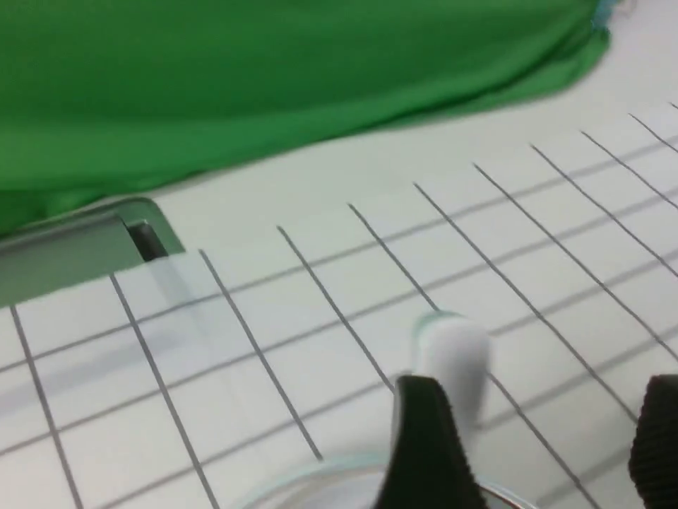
Give me the range from the camera to the point at <308, 429>. Measure in cm. No need to be exact. Spell it out. Twenty-seven centimetres.
depth from camera for the point at <335, 309>
Measure in cm. No need to be exact. Spell it out. Thirty-two centimetres.
What's nearer the camera in this picture, the point at <163, 117> or the point at <421, 116>? The point at <163, 117>.
How far apart, point to point, are the point at <79, 328> and the point at <308, 429> in cm? No need to be exact. Spell it out. Twelve centimetres.
how far away is the point at <79, 328> from the camera in this shot
Measure in cm. No need to be exact. Spell it out. Twenty-nine centimetres.
